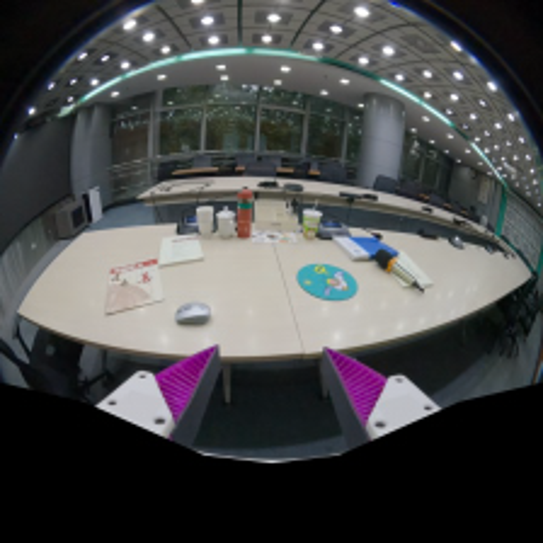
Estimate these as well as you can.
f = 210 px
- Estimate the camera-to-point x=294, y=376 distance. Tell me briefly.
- Point x=294, y=376 sits 3.9 feet from the camera.
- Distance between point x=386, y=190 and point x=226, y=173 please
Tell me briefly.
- Point x=226, y=173 lies at a distance from point x=386, y=190 of about 9.9 feet.
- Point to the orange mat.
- This photo doesn't show any orange mat.
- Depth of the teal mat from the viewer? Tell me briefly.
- The distance from the camera to the teal mat is 2.3 feet.
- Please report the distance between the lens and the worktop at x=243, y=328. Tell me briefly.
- The worktop at x=243, y=328 lies at roughly 1.7 feet from the camera.
